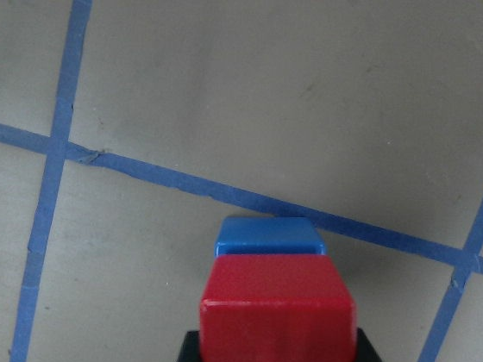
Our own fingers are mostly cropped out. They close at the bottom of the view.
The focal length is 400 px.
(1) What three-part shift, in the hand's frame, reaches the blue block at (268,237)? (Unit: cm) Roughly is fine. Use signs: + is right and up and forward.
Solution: 0, 4, 3
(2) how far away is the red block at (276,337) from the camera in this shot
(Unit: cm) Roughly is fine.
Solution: 13
